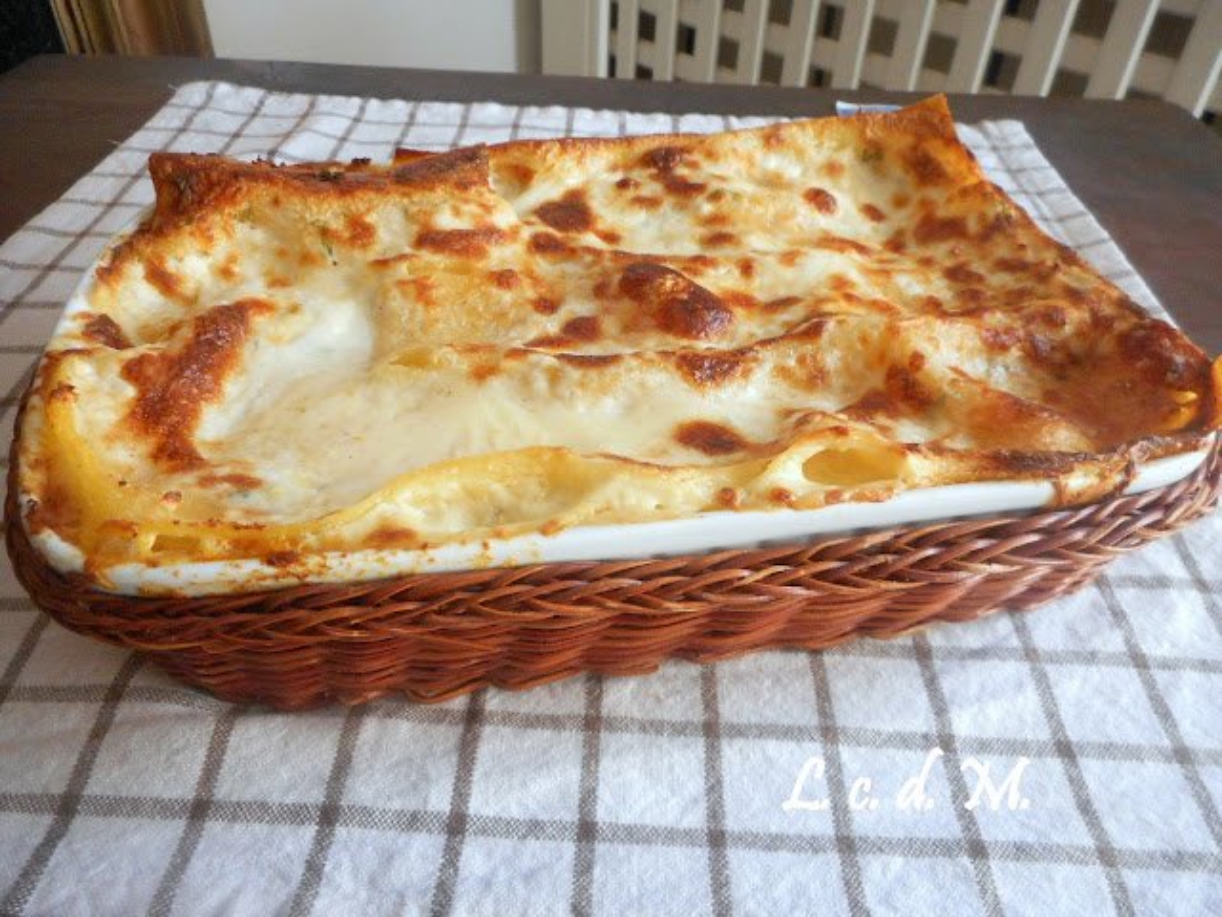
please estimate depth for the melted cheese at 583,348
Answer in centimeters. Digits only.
34.9
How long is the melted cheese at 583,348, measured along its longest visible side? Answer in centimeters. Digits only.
31.0
